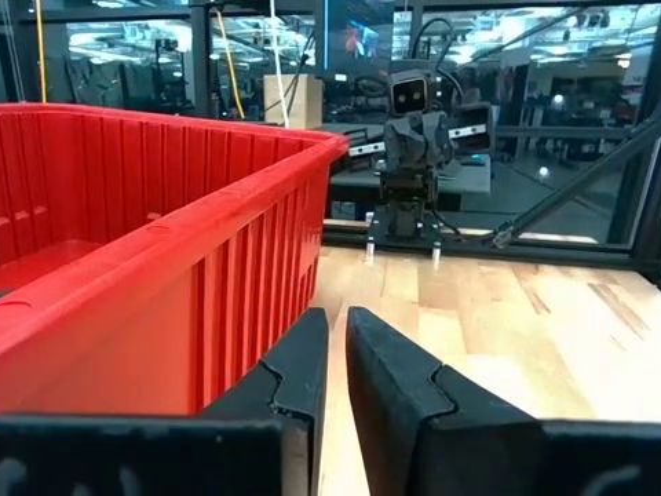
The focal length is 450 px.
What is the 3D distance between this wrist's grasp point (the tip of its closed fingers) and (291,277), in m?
0.323

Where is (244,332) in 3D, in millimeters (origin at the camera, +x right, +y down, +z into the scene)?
(-59, 58, 299)

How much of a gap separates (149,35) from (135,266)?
14.164 ft

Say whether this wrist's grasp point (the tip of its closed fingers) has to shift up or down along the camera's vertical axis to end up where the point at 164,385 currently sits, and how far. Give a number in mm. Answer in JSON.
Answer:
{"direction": "down", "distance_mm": 42}

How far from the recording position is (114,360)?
150 mm

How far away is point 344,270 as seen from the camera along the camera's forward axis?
70.7cm

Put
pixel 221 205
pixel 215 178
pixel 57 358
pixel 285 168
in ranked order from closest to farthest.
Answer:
pixel 57 358 < pixel 221 205 < pixel 285 168 < pixel 215 178

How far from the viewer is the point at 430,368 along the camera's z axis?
74mm

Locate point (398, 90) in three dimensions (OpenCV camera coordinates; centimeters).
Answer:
(8.6, -20.3, 58.3)

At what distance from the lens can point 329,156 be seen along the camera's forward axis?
0.427m

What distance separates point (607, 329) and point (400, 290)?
25.5 centimetres

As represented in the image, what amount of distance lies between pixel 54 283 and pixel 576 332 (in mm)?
578

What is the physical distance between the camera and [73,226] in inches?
26.29

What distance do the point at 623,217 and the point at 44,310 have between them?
92.0cm

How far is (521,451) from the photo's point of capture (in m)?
0.038

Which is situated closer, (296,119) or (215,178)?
(215,178)

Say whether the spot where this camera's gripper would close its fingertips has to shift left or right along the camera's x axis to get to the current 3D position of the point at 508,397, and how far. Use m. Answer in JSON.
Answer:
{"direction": "right", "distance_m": 0.162}

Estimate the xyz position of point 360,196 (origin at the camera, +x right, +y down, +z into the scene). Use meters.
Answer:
(0.073, -0.134, 1.167)

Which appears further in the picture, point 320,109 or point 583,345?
point 320,109

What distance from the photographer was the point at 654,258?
757mm

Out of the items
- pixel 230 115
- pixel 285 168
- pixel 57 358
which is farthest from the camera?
pixel 230 115

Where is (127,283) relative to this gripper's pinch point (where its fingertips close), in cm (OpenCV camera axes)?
(-6.3, -1.0, 2.1)

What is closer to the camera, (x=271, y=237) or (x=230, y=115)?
(x=271, y=237)

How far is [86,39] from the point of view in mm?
3881

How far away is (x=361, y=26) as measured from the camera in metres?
1.144

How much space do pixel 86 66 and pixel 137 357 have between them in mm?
4693
